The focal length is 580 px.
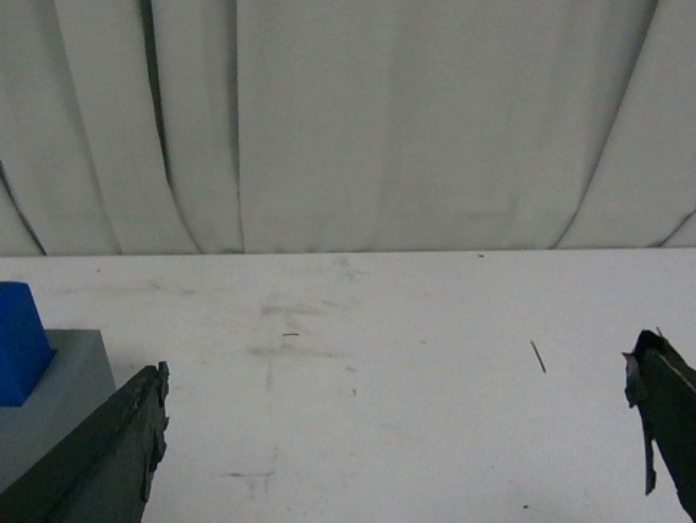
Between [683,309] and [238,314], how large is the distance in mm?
415

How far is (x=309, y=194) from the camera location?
0.560 metres

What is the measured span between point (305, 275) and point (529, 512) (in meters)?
0.302

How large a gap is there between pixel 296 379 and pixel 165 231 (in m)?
0.226

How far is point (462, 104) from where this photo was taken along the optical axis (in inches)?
20.01

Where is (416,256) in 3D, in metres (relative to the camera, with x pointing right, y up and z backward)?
(0.072, 0.006, -0.614)

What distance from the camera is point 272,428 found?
1.372 ft

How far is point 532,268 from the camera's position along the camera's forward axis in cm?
60.0

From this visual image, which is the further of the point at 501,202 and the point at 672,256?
the point at 672,256

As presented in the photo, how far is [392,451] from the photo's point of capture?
1.323 ft

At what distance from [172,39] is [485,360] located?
0.365m

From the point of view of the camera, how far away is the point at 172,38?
44.7 centimetres

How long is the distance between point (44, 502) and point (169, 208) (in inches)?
20.15

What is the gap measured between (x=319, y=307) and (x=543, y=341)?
200mm

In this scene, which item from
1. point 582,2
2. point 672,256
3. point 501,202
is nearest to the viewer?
point 582,2

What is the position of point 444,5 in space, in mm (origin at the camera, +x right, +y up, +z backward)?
(77, 205, -454)

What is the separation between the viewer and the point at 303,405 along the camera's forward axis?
1.436 ft

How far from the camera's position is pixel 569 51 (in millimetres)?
486

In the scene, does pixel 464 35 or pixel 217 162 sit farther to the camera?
pixel 217 162

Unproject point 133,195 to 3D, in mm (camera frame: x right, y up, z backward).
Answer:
(-206, 63, -543)

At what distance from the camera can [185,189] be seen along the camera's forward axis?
0.547m

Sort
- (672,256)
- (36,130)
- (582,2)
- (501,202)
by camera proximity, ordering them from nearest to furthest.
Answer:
(582,2) < (36,130) < (501,202) < (672,256)
